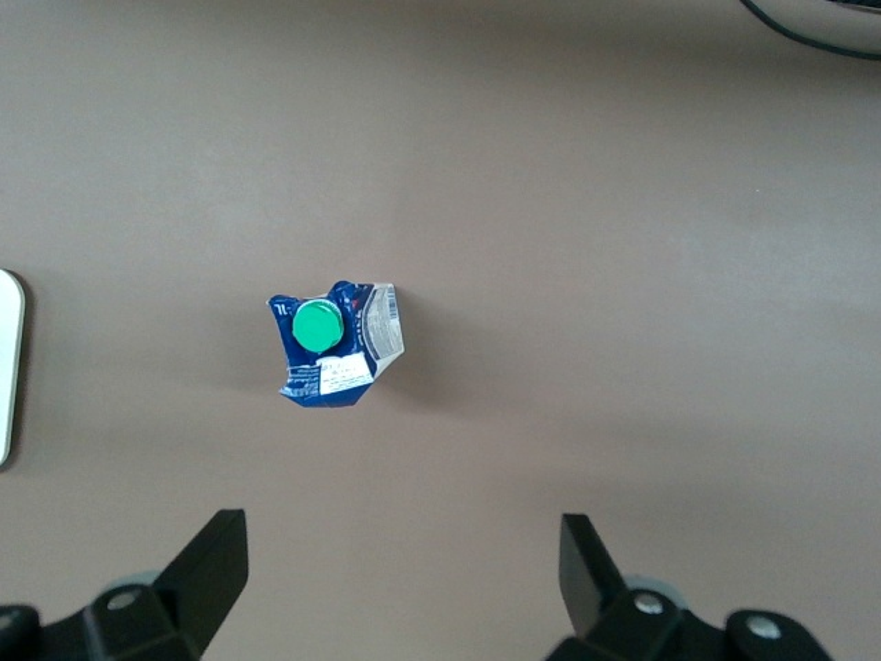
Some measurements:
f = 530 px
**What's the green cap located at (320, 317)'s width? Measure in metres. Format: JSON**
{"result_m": 0.033}

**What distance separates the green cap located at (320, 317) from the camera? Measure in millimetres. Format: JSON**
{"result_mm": 345}

